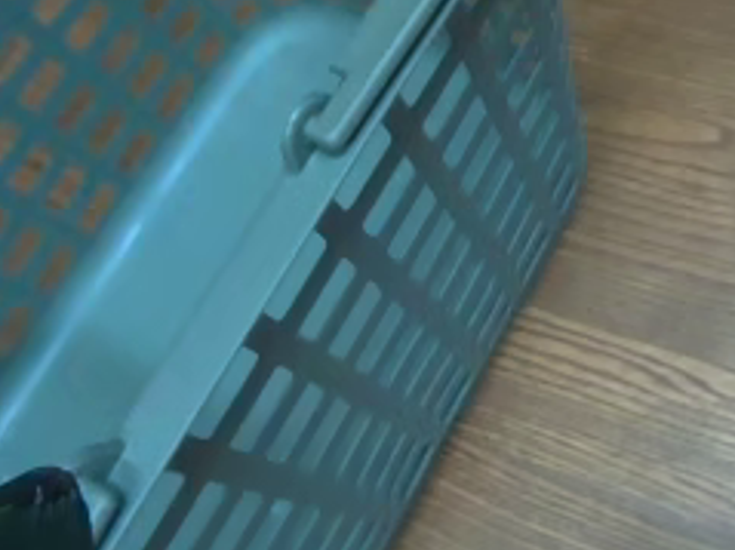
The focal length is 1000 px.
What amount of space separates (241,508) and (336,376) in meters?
0.048

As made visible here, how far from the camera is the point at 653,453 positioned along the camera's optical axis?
0.465 meters

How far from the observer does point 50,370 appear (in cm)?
59.5

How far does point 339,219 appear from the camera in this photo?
0.951 feet

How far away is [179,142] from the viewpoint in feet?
1.991

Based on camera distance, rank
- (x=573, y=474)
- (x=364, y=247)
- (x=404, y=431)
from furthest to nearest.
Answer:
(x=573, y=474) > (x=404, y=431) > (x=364, y=247)

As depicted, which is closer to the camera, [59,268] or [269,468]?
[269,468]

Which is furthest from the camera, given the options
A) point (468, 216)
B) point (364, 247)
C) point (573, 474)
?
point (573, 474)

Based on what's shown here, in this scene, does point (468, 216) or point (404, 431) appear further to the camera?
point (404, 431)

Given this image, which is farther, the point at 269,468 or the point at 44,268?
the point at 44,268

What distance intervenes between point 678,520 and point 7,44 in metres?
0.382

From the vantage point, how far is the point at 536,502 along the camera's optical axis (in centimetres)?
48.1

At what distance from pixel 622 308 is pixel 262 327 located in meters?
0.260

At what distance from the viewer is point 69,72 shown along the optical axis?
0.536 metres

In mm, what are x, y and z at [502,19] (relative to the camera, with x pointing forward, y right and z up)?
(327, 45, 85)

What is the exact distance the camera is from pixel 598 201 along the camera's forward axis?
1.700ft

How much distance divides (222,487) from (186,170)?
32.9 centimetres

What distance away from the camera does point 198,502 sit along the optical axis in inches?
11.92

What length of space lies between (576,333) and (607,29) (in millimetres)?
182

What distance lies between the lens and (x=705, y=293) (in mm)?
479

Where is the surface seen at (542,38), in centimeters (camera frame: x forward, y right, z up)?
(36.4, 6.5, 8.8)

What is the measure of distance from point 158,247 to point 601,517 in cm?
29.1

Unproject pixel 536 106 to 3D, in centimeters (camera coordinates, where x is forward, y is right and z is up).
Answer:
(38.5, 6.6, 6.6)
